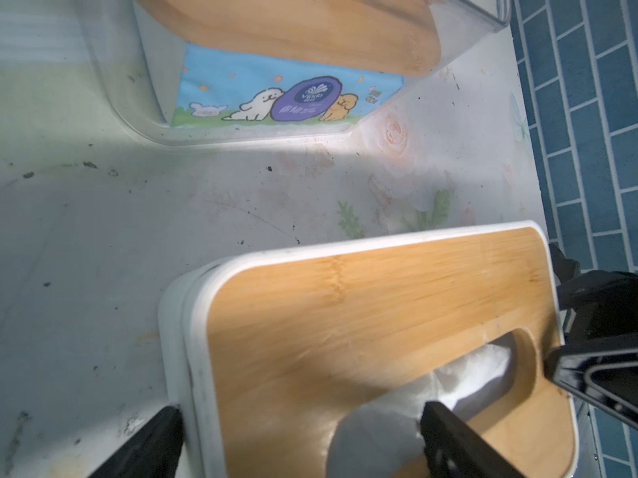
**Question:** is point (x=251, y=239) closer than 23 centimetres to the camera
**Answer:** Yes

**Question:** Who's farther from the camera here, point (x=548, y=429) or point (x=274, y=32)?
**Answer:** Point (x=548, y=429)

**Question:** Is point (x=486, y=134) set back farther from the camera than point (x=183, y=411)?
**Answer:** Yes

**Question:** At what distance from the camera does point (x=314, y=200) appear?
**Answer:** About 19.4 centimetres

